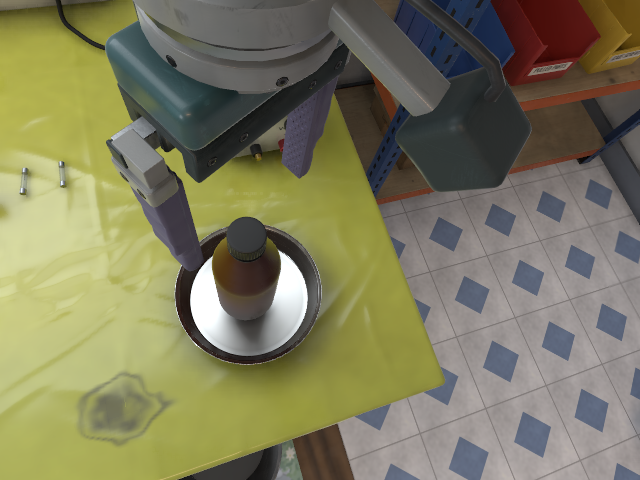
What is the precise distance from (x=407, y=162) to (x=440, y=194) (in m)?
0.212

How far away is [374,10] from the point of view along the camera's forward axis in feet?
0.380

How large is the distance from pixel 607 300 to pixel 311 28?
62.26 inches

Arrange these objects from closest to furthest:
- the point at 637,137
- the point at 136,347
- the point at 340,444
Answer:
1. the point at 136,347
2. the point at 340,444
3. the point at 637,137

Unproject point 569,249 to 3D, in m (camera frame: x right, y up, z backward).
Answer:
(0.800, -0.030, -1.443)

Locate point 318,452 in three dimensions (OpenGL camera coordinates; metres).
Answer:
(-0.004, -0.526, -1.115)

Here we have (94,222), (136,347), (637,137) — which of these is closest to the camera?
(136,347)

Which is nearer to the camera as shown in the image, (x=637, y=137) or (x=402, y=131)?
(x=402, y=131)

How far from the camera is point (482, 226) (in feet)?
4.677

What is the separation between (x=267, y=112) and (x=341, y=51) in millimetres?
40

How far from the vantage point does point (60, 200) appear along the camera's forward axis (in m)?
0.511

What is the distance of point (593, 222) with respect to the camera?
149.7 centimetres

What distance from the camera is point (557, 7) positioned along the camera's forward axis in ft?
3.336

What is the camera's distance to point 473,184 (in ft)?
0.392

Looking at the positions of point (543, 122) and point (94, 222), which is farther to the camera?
point (543, 122)

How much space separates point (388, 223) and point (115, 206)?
3.177 feet

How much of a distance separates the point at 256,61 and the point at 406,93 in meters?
0.042

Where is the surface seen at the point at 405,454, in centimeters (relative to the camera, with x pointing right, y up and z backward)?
(21.7, -54.5, -114.4)

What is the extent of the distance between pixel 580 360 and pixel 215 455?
1230 millimetres

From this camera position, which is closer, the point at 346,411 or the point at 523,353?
the point at 346,411

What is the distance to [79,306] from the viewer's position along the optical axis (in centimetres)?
47.2

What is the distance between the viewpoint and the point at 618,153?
153.4 centimetres

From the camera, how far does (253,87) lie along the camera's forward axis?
132 millimetres
